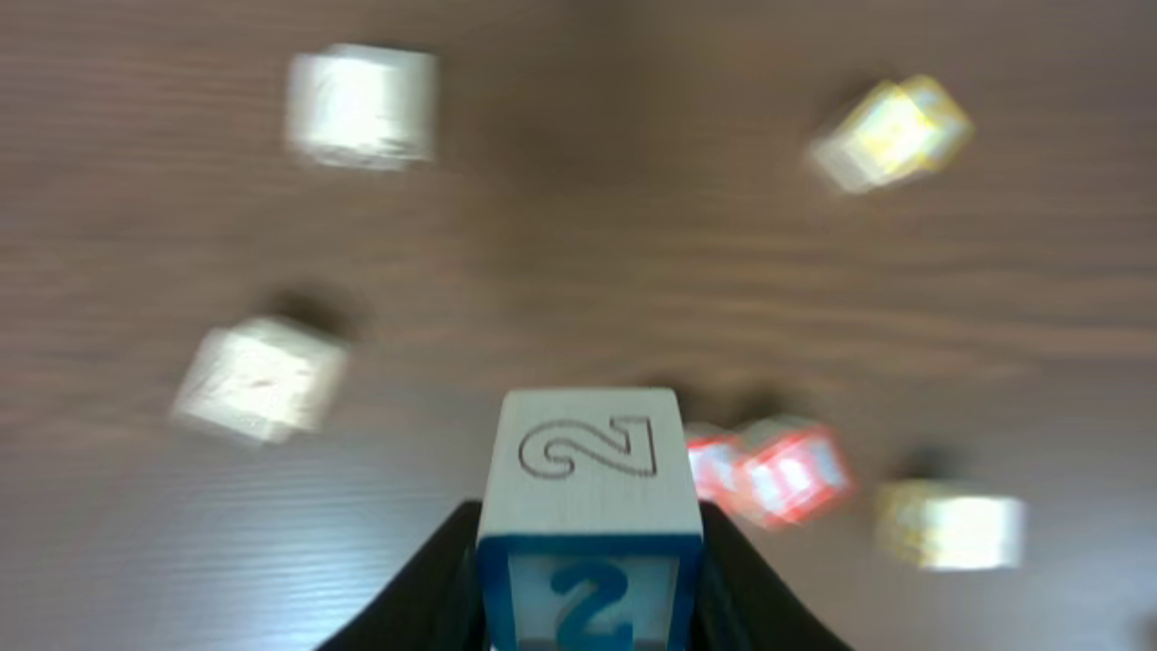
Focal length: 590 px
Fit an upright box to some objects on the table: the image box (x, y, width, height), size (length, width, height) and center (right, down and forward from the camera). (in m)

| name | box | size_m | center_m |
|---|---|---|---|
| white block | [174, 318, 173, 125] | [0.050, 0.043, 0.032] | [-0.114, 0.019, 0.203] |
| white block | [287, 45, 149, 125] | [0.054, 0.053, 0.031] | [-0.081, -0.082, 0.214] |
| yellow and white block | [812, 76, 161, 117] | [0.101, 0.044, 0.032] | [0.147, -0.087, 0.261] |
| yellow and white block | [879, 479, 144, 92] | [0.080, 0.037, 0.031] | [0.182, 0.094, 0.262] |

